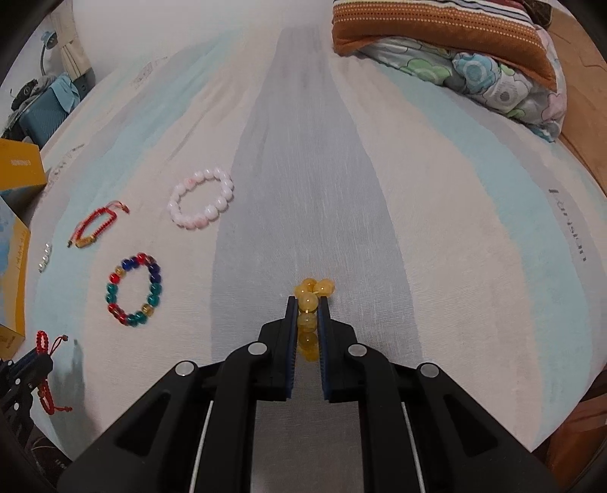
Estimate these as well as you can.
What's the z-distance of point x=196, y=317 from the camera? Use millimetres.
around 152 millimetres
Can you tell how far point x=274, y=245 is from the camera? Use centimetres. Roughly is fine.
around 18 centimetres
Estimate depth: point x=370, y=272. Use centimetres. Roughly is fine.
around 17 centimetres
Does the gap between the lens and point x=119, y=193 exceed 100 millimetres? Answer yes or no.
yes
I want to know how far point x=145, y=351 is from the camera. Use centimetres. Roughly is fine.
around 13 centimetres
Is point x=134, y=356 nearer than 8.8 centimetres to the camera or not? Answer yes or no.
no
